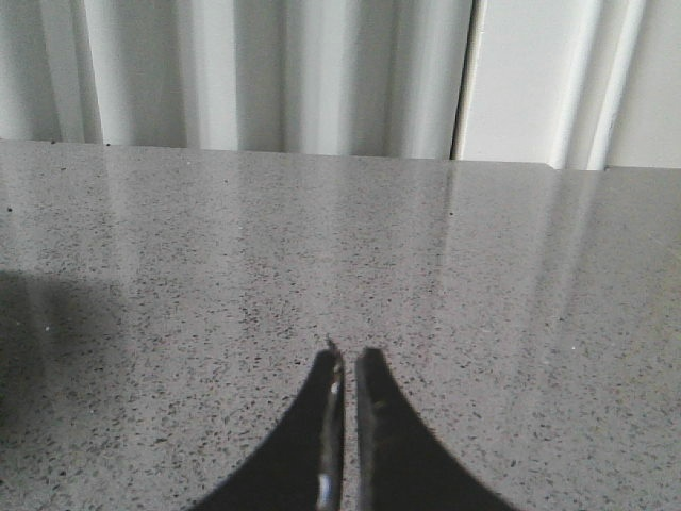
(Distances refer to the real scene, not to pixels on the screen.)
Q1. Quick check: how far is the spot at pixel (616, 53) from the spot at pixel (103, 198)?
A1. roughly 563 millimeters

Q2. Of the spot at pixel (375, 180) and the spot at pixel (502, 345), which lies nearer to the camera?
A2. That's the spot at pixel (502, 345).

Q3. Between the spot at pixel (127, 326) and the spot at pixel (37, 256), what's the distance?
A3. About 119 millimeters.

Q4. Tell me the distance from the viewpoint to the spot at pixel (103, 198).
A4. 465 millimeters or so.

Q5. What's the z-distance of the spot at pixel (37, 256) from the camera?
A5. The spot at pixel (37, 256) sits about 356 millimeters away.

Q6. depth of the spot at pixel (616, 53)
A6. Around 592 millimeters.

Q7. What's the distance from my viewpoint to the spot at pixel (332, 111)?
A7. 631 millimeters.

